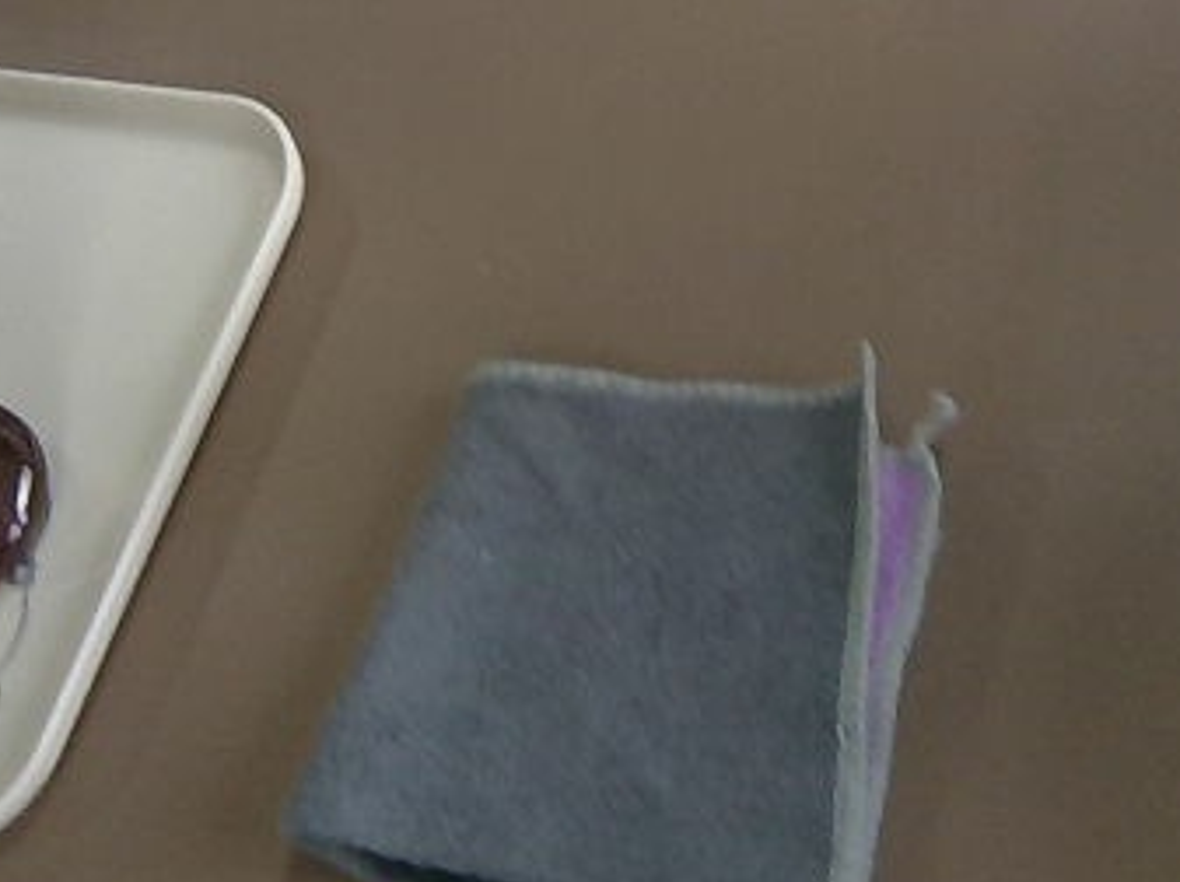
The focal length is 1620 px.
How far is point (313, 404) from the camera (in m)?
0.427
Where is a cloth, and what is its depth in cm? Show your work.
Location: (607, 743)
Edge pixels: (414, 533), (892, 733)
Apparent size = √((892 − 414)² + (733 − 533)²) = 518 px
Actual size ≈ 12.1 cm
Depth = focal length × actual size / apparent size = 1620 × 12.1 / 518 = 37.8 cm
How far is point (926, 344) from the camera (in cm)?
38.5
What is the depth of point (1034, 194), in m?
0.396
